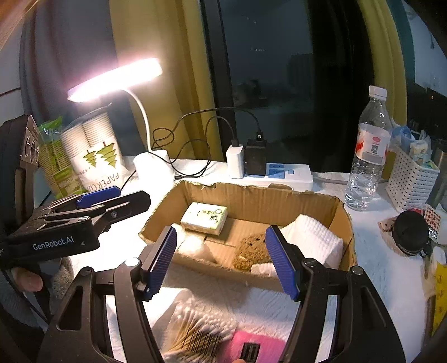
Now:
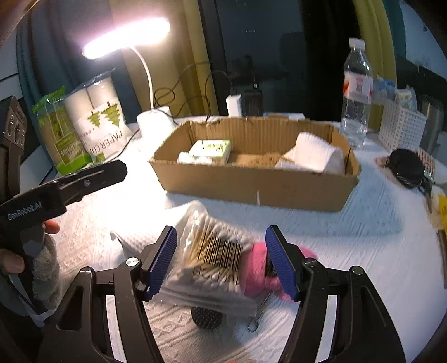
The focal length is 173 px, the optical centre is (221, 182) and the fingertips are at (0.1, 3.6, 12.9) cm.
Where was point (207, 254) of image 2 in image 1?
[191, 341]
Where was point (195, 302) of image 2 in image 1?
out of view
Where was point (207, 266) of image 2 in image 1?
[190, 352]
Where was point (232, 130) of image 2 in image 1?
[228, 196]
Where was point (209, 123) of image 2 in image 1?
[205, 186]
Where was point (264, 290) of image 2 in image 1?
out of view
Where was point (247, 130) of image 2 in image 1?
[245, 198]
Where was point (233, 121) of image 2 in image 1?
[230, 187]
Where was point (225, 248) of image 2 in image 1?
[206, 338]
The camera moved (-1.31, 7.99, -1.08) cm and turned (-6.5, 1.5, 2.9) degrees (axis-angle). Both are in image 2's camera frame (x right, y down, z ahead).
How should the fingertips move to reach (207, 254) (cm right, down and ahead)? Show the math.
In image 1: (191, 341)
Lens distortion: too large to triangulate
Depth by eye ≈ 13.2 cm
Right of the camera ≈ -1.1 cm
Down from the camera ≈ 5.8 cm
From the fingertips = (right, down, depth) - fingertips = (-1.1, 5.8, 13.2) - (0.1, 3.6, 12.9) = (-1.2, 2.2, 0.3) cm
Between the fingers? no
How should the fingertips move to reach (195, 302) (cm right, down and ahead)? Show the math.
In image 1: out of view, so can't triangulate
Depth by eye ≈ 13.0 cm
Right of the camera ≈ -2.4 cm
Down from the camera ≈ 11.1 cm
From the fingertips = (right, down, depth) - fingertips = (-2.4, 11.1, 13.0) - (0.1, 3.6, 12.9) = (-2.5, 7.5, 0.1) cm
Between the fingers? no
